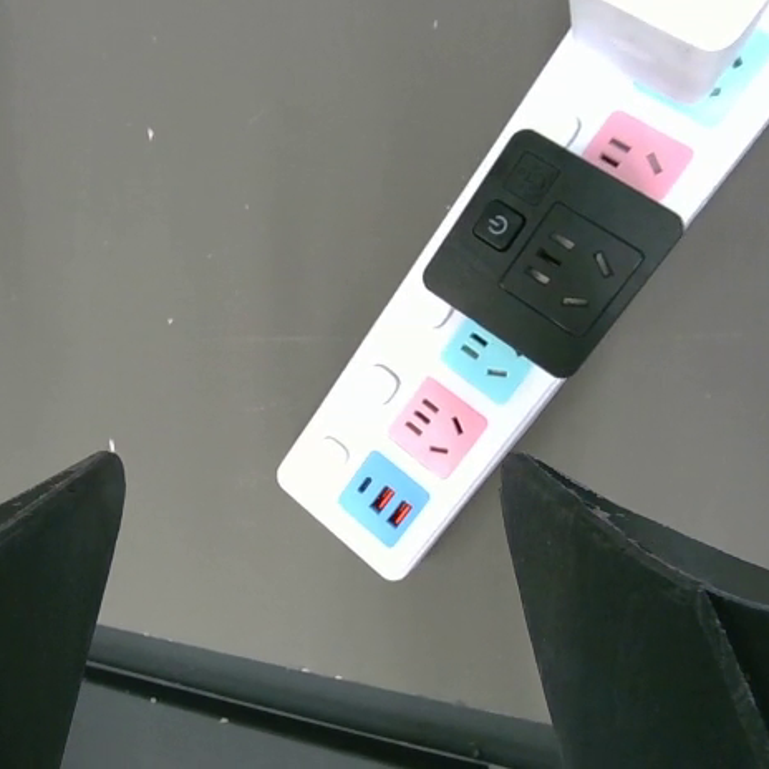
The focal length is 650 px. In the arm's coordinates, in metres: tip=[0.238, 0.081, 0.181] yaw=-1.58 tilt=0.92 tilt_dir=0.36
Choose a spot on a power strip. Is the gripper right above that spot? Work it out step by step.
Power strip: pixel (444, 421)
Where the gripper would land: (457, 414)
Gap right in the image ≈ -0.006 m
Gap up in the image ≈ -0.004 m
Image right, in the arm's axes = (cos(yaw), sin(yaw)) = (cos(-1.58), sin(-1.58)) = (-0.009, -1.000)
Image up, in the arm's axes = (-sin(yaw), cos(yaw)) = (1.000, -0.009)
Move = gap right · image right + gap up · image up = -0.006 · (-0.009, -1.000) + (-0.004) · (1.000, -0.009) = (-0.004, 0.006) m
Goal = tip + move = (0.238, 0.081) + (-0.004, 0.006) = (0.234, 0.087) m
Length of the move = √((-0.004)² + 0.006²) = 0.007 m
Lined up (within 0.02 m)? 0.007 < 0.02, so yes
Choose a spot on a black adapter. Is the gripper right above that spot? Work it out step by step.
Black adapter: pixel (556, 252)
Where the gripper would land: (457, 414)
Gap right in the image ≈ 0.044 m
Gap up in the image ≈ 0.056 m
Image right, in the arm's axes = (cos(yaw), sin(yaw)) = (cos(-1.58), sin(-1.58)) = (-0.009, -1.000)
Image up, in the arm's axes = (-sin(yaw), cos(yaw)) = (1.000, -0.009)
Move = gap right · image right + gap up · image up = 0.044 · (-0.009, -1.000) + 0.056 · (1.000, -0.009) = (0.056, -0.045) m
Goal = tip + move = (0.238, 0.081) + (0.056, -0.045) = (0.294, 0.036) m
Length of the move = √(0.056² + (-0.045)²) = 0.072 m
Lined up (within 0.02 m)? 0.072 ≥ 0.02, so no
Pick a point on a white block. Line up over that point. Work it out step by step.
White block: pixel (668, 24)
Where the gripper would land: (457, 414)
Gap right in the image ≈ 0.075 m
Gap up in the image ≈ 0.120 m
Image right, in the arm's axes = (cos(yaw), sin(yaw)) = (cos(-1.58), sin(-1.58)) = (-0.009, -1.000)
Image up, in the arm's axes = (-sin(yaw), cos(yaw)) = (1.000, -0.009)
Move = gap right · image right + gap up · image up = 0.075 · (-0.009, -1.000) + 0.120 · (1.000, -0.009) = (0.119, -0.076) m
Goal = tip + move = (0.238, 0.081) + (0.119, -0.076) = (0.357, 0.005) m
Length of the move = √(0.119² + (-0.076)²) = 0.141 m
Lined up before moving (within 0.02 m)? 0.141 ≥ 0.02, so no
